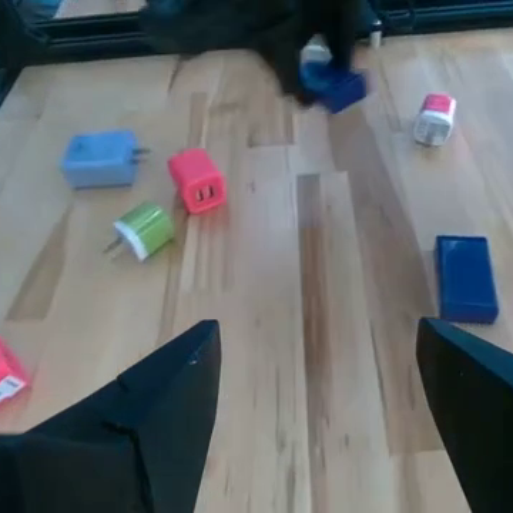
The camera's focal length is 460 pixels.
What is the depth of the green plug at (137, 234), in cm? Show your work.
True size ≈ 3.4 cm
Edge pixels: (124, 215), (151, 253)
Apparent size = √((151 - 124)² + (253 - 215)²) = 47 px
Depth = focal length · true size / apparent size = 460 · 3.4 / 47 = 33.3 cm
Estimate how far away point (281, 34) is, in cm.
25.3
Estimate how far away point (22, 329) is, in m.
0.321
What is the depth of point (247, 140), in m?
0.432
